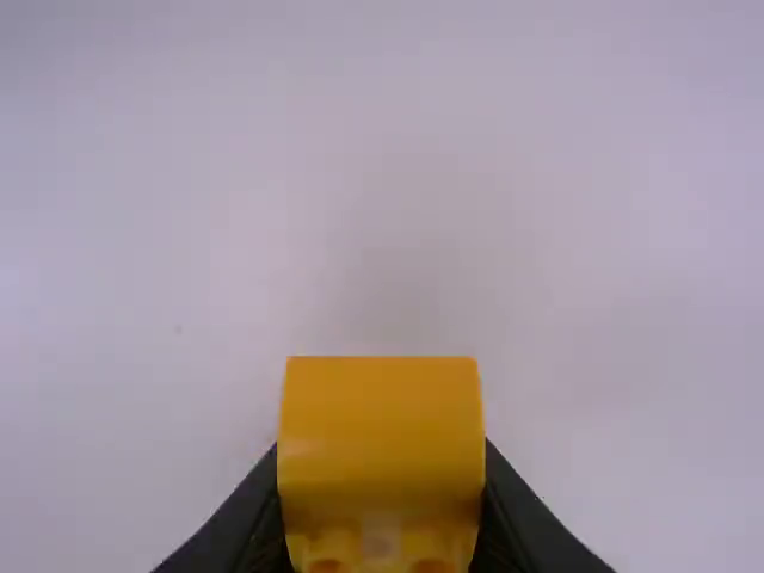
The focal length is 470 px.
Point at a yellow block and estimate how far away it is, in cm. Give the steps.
Location: (380, 456)
Edges: (277, 464), (484, 464)
Size in the image = 484 − 277 = 207 px
Real size ≈ 3.3 cm
Distance = focal length × real size ÷ size in the image = 470 × 3.3 ÷ 207 = 7.5 cm
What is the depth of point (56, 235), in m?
0.190
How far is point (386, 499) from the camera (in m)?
0.073
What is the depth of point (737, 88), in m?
0.202
